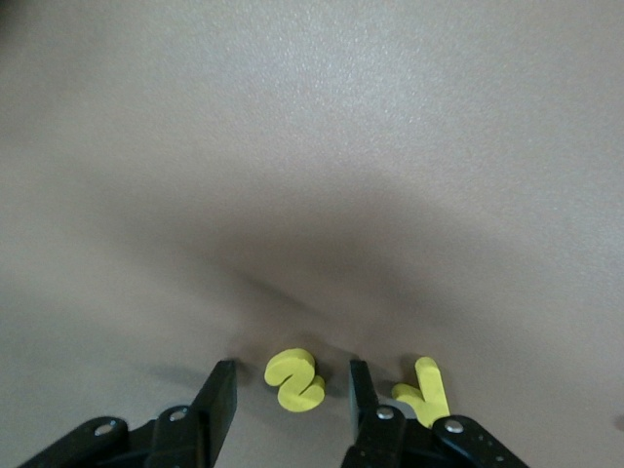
How much depth separates the point at (570, 151) from the point at (446, 367), in cm? A rough figure will do.
=> 2 centimetres.
Estimate how far from the lens the point at (567, 58) is. [cm] A rough figure will do.
=> 13 centimetres.
I want to know how far the point at (402, 400) is from the point at (570, 151). [cm] A rough figure will do.
=> 11 centimetres.
From the camera's point of view, which is nearer: the point at (93, 47) or the point at (402, 400)?
=> The point at (93, 47).
Please report the distance between the lens and the point at (107, 210). [cm] A rough figure will do.
=> 14 centimetres.
